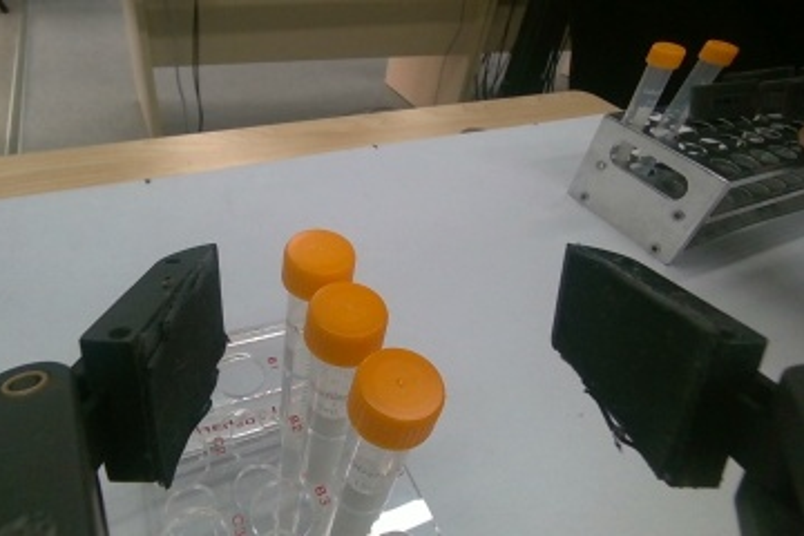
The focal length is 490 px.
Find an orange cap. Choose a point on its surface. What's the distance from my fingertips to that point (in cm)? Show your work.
Where the fingertips would meet: at (381, 276), depth ≈ 11.2 cm
Orange cap: at (396, 391), depth ≈ 10.6 cm
Ahead = object depth - fingertip depth = 10.6 - 11.2 = -0.6 cm
Right of the fingertips ≈ 0.3 cm
Down from the fingertips ≈ 2.5 cm
Distance = sqrt(ahead^2 + right^2 + down^2) = sqrt((-0.6)^2 + 0.3^2 + 2.5^2) = 2.6 cm
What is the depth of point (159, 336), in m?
0.07
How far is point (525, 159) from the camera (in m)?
0.46
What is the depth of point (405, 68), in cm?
221.5
